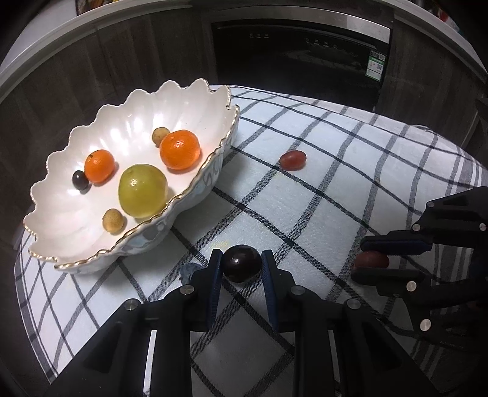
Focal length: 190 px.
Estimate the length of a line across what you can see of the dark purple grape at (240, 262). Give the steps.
Real size ≈ 2.4 cm
Opposite edges: (230, 247), (251, 278)
Size in the image = √((251 - 230)² + (278 - 247)²) = 37 px
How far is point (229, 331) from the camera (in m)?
0.111
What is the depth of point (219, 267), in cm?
10.2
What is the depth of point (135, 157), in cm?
22.2
